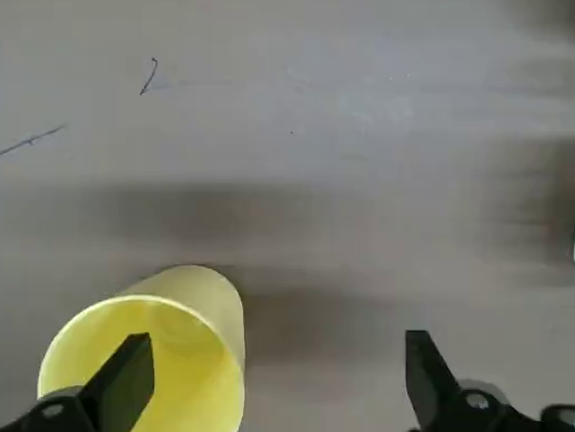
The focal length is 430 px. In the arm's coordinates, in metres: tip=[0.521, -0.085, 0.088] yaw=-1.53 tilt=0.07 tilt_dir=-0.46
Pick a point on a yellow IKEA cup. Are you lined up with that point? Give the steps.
Yellow IKEA cup: at (192, 381)
Spot straight below the gripper: (287, 272)
Offset right in the image ≈ -0.048 m
Offset up in the image ≈ -0.047 m
Image right, in the arm's axes = (cos(yaw), sin(yaw)) = (cos(-1.53), sin(-1.53)) = (0.041, -0.999)
Image up, in the arm's axes = (-sin(yaw), cos(yaw)) = (0.999, 0.041)
Move = offset right · image right + offset up · image up = -0.048 · (0.041, -0.999) + (-0.047) · (0.999, 0.041) = (-0.049, 0.046) m
Goal = tip + move = (0.521, -0.085) + (-0.049, 0.046) = (0.472, -0.039) m
Length of the move = √((-0.049)² + 0.046²) = 0.067 m
Lined up (within 0.02 m)? 0.067 ≥ 0.02, so no
